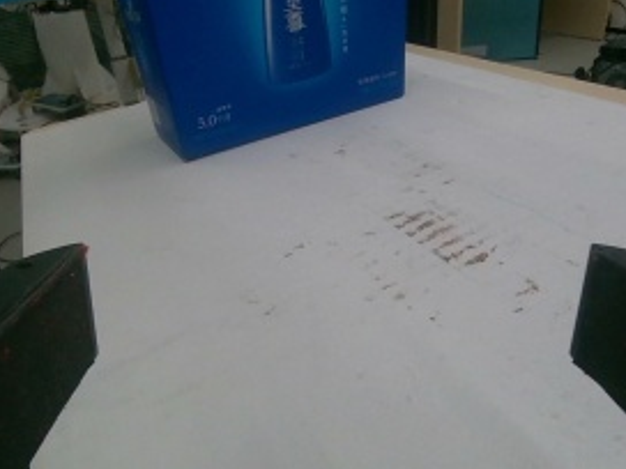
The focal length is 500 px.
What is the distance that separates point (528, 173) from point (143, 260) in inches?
11.37

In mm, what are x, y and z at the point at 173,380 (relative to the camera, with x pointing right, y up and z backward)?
(-71, -75, -252)

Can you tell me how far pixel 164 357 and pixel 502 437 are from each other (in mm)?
169

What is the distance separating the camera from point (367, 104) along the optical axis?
1.770ft

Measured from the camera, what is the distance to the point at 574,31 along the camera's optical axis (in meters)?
3.55

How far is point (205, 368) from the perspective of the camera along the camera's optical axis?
0.26 meters

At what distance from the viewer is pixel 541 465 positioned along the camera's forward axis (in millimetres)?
192

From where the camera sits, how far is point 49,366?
0.243 ft

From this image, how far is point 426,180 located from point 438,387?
199mm

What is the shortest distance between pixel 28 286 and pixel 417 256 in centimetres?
26.1

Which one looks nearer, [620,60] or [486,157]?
[486,157]

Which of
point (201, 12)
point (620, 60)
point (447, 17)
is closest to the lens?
point (201, 12)

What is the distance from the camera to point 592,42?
3343mm

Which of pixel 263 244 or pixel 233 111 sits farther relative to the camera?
pixel 233 111

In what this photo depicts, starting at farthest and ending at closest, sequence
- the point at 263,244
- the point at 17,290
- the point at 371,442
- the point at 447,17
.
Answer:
the point at 447,17 → the point at 263,244 → the point at 371,442 → the point at 17,290

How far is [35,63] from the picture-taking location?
10.280 ft

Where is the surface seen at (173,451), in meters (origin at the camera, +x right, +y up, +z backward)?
(-0.062, -0.096, -0.218)

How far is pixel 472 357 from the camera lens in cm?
24.0

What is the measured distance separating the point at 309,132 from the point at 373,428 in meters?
0.34

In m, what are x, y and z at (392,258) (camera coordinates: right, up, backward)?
(0.048, -0.015, -0.310)

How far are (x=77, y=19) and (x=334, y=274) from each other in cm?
280.5

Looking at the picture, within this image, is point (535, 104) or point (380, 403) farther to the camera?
point (535, 104)

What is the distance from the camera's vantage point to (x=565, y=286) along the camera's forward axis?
0.892 ft
